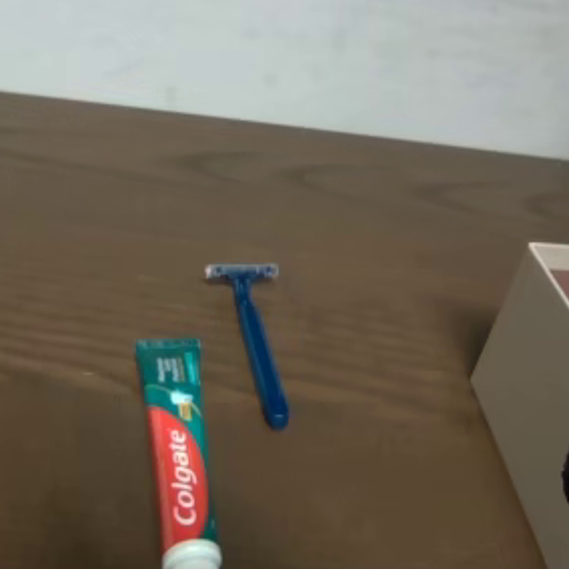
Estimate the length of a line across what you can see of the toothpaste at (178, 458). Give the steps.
True span ≈ 2.2 cm
Edge pixels: (155, 461), (206, 456)
Span in pixels = √((206 - 155)² + (461 - 456)²) = 51 px
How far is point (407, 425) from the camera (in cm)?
32.3
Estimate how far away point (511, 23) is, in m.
0.566
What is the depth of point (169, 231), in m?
0.447
